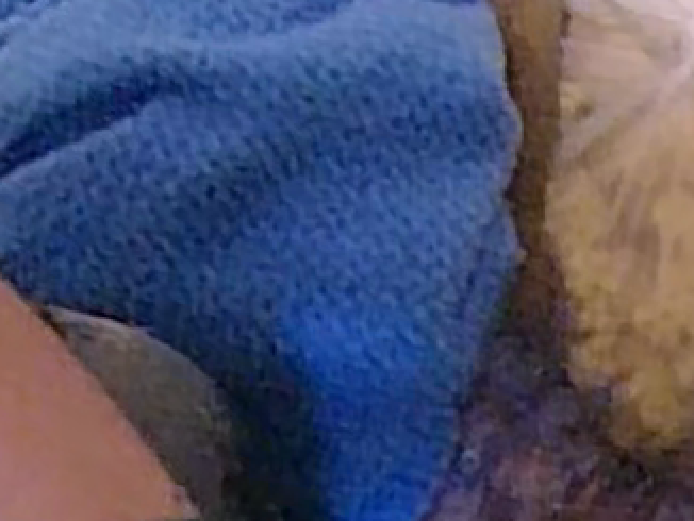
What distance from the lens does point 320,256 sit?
1.757ft

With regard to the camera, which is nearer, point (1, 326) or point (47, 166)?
point (1, 326)

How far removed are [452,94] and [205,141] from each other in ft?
0.287

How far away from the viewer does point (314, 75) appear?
54.2 centimetres

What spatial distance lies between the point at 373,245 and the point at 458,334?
0.047m

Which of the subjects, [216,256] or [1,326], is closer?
[1,326]

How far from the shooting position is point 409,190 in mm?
543

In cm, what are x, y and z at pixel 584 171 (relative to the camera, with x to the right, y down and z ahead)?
(9.0, -3.4, 59.2)

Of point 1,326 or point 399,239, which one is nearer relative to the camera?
point 1,326

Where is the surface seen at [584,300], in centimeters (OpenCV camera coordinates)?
(8.6, 1.5, 56.6)

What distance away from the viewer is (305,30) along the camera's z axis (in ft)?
1.822

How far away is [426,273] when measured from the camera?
54.6 cm

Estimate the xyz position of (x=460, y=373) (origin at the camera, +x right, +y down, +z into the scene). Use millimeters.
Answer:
(41, 40, 561)

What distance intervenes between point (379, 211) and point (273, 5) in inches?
3.43

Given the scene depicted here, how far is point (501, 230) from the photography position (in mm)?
558

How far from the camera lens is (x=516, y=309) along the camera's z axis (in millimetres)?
566

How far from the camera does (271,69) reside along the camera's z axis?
21.22 inches

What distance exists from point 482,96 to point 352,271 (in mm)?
78

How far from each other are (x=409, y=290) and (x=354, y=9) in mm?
106

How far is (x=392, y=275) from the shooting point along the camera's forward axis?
54.3 centimetres
